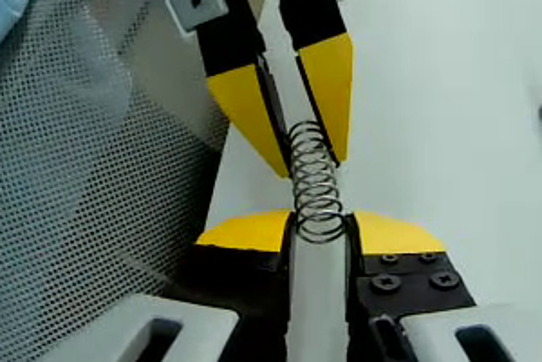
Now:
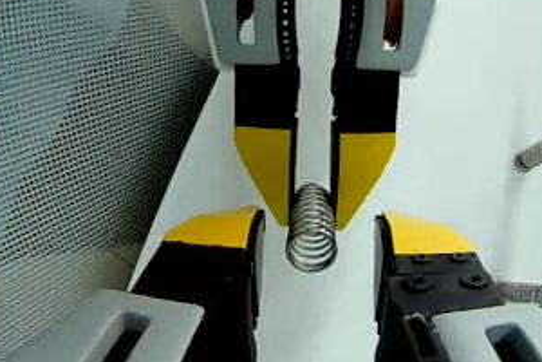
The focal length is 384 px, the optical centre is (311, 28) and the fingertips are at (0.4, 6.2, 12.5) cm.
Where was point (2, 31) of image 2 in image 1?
[11, 117]
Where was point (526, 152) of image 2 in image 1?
out of view
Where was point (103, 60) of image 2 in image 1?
[114, 147]
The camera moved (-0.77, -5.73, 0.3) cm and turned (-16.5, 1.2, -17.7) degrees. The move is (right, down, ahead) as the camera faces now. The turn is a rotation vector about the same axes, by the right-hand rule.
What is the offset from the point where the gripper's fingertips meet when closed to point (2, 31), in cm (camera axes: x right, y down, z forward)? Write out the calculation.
In image 1: (11, 117)
Lens distortion: significant, but it mostly cancels in the depth
Corrected for the turn = (11, 117) rotated by (16.5, -1.2, 17.7) degrees = (-1, -92)
Disparity in y = -92 - 31 = -123 px
Pixels from centre = -92 - 28 = -120 px
Depth = (focal length * move down - pixels from centre * move ahead) / disparity = (384 * (-5.73) - (-120) * 0.3) / (-123) = (-2200.32 - (-36)) / (-123) = -2164.32 / (-123) = 17.6 cm
Right of the camera: about -18.6 cm
Down from the camera: about 0.2 cm
From the fingertips = (right, down, depth) - fingertips = (-18.6, 0.2, 17.6) - (0.4, 6.2, 12.5) = (-19.0, -6.0, 5.1) cm
Is that point where the fingertips would close? no
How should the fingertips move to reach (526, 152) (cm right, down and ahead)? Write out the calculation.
In image 1: out of view, so can't triangulate
Estimated depth: about 21.8 cm
Right of the camera: about 14.3 cm
Down from the camera: about 8.3 cm
From the fingertips = (right, down, depth) - fingertips = (14.3, 8.3, 21.8) - (0.4, 6.2, 12.5) = (13.9, 2.1, 9.3) cm
Is that point where the fingertips would close? no
